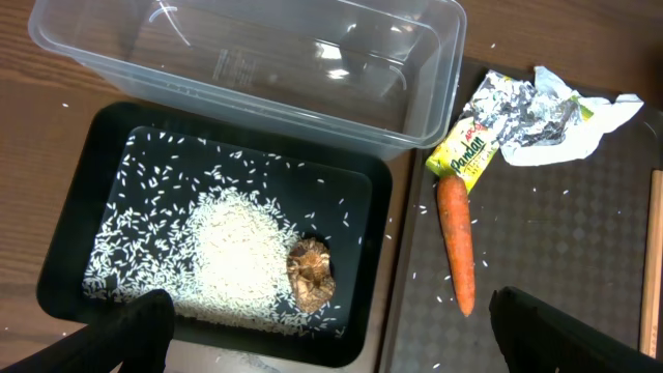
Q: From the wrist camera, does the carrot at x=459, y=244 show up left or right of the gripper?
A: right
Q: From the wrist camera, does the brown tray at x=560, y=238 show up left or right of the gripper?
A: right
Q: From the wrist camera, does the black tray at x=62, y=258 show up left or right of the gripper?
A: left
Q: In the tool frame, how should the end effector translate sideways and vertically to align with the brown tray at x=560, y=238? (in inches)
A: right: 9.5 inches / down: 5.2 inches
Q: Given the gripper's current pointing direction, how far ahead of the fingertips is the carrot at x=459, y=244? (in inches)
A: 7.6 inches
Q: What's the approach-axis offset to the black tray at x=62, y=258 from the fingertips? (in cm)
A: 15.4 centimeters
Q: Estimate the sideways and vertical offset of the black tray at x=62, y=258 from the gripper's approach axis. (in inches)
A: left: 9.0 inches / down: 4.2 inches
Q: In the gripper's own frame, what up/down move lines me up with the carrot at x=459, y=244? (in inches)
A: down: 4.6 inches
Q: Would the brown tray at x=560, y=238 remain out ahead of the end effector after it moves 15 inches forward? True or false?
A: false
